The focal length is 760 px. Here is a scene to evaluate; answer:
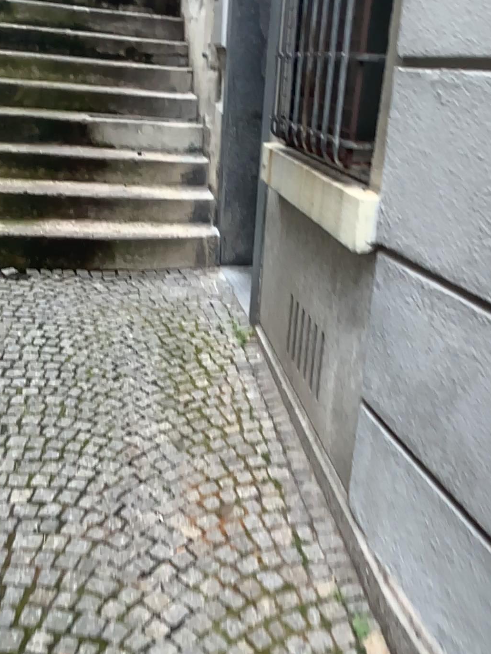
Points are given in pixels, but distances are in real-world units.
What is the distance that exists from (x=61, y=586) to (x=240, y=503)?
55 centimetres

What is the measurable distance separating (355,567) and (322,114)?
1226 millimetres

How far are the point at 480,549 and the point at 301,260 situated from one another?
4.37ft

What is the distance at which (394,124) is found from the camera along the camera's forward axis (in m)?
1.66

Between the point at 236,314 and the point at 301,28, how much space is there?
4.79 ft

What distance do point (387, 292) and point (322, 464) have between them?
0.70 m

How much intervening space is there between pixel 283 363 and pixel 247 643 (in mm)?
1188

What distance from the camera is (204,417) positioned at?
8.56ft

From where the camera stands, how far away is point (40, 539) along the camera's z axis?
1.97 meters

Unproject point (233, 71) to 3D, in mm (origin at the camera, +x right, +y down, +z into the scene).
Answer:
(-65, -1406, 4180)

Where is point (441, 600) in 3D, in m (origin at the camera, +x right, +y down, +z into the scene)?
(0.39, 0.55, 1.50)

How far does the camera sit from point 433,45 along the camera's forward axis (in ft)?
4.89

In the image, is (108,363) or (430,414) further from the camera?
(108,363)

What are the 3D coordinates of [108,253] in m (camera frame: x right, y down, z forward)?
(-0.75, -0.40, 4.21)

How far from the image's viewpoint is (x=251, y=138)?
4.05 m

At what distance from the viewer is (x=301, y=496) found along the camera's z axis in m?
2.18

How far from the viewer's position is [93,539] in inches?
77.9

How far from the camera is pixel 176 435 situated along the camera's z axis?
2492mm

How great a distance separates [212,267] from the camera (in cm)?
421
